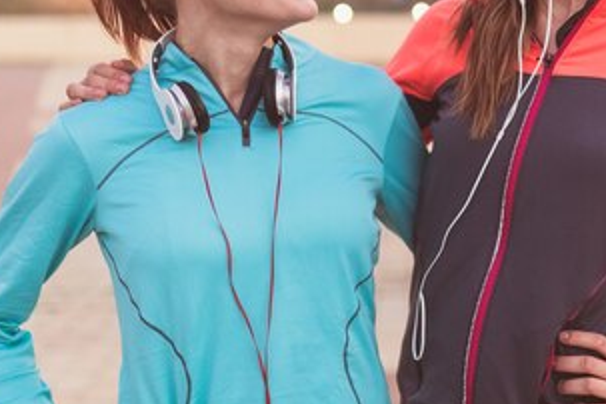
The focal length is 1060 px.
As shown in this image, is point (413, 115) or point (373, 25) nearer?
point (413, 115)

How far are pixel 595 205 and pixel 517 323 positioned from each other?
0.77ft

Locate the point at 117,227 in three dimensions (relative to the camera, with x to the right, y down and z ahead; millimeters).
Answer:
(-300, 39, 1767)

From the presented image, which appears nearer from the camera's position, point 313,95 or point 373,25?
point 313,95

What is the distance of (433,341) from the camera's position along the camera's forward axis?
6.14ft

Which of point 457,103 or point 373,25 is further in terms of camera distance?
point 373,25

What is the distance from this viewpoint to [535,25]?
1.89 metres

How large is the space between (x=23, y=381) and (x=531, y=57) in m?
1.03

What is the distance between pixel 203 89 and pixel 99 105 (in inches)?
6.9

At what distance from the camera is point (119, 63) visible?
6.59ft

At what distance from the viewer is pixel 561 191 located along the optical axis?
1.68 metres

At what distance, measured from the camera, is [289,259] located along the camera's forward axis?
175 cm

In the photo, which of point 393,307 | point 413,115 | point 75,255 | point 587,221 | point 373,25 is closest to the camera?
point 587,221

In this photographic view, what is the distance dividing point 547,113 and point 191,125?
0.59 meters

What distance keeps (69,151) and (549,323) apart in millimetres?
829

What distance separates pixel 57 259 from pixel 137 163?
0.23 metres

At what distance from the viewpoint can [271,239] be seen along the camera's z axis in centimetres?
174

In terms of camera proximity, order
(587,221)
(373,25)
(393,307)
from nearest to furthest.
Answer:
(587,221)
(393,307)
(373,25)

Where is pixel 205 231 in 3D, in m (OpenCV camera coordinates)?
(-0.16, 0.05, 1.74)

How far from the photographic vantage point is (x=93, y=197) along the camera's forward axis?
179 cm

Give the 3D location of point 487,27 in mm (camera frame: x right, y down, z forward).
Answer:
(338, -321, 1919)

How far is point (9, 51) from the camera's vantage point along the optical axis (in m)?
37.0

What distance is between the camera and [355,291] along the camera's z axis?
1.82 meters
